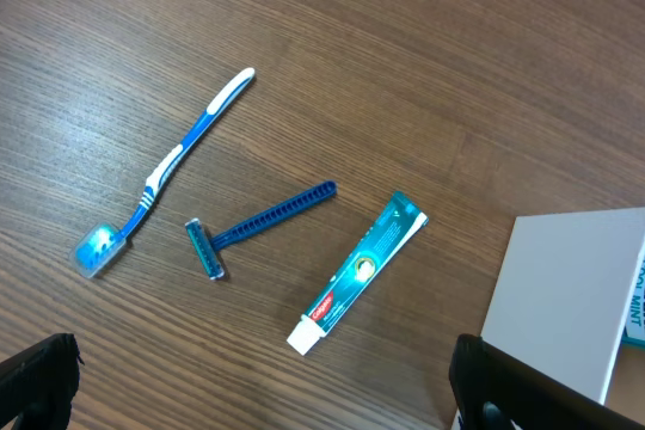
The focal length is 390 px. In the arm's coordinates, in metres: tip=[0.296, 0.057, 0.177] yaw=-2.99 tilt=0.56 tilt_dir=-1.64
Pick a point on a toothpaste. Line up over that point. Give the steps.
Toothpaste: at (400, 221)
Going straight down, the gripper lands at: (229, 285)
Error right in the picture ≈ 0.129 m
Error up in the picture ≈ 0.048 m
Picture right, in the arm's axes = (cos(yaw), sin(yaw)) = (cos(-2.99), sin(-2.99)) = (-0.989, -0.151)
Picture up, in the arm's axes = (-sin(yaw), cos(yaw)) = (0.151, -0.989)
Move = error right × picture right + error up × picture up = 0.129 × (-0.989, -0.151) + 0.048 × (0.151, -0.989) = (-0.120, -0.067) m
Goal = tip + move = (0.296, 0.057) + (-0.120, -0.067) = (0.176, -0.010) m
Length of the move = √((-0.120)² + (-0.067)²) = 0.137 m
Already lined up (within 0.02 m)? 0.137 ≥ 0.02, so no
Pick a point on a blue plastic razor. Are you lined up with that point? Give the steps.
Blue plastic razor: at (320, 191)
Going straight down, the gripper lands at: (229, 285)
Error right in the picture ≈ 0.065 m
Error up in the picture ≈ 0.069 m
Picture right, in the arm's axes = (cos(yaw), sin(yaw)) = (cos(-2.99), sin(-2.99)) = (-0.989, -0.151)
Picture up, in the arm's axes = (-sin(yaw), cos(yaw)) = (0.151, -0.989)
Move = error right × picture right + error up × picture up = 0.065 × (-0.989, -0.151) + 0.069 × (0.151, -0.989) = (-0.054, -0.078) m
Goal = tip + move = (0.296, 0.057) + (-0.054, -0.078) = (0.242, -0.021) m
Length of the move = √((-0.054)² + (-0.078)²) = 0.095 m
Lined up (within 0.02 m)? 0.095 ≥ 0.02, so no
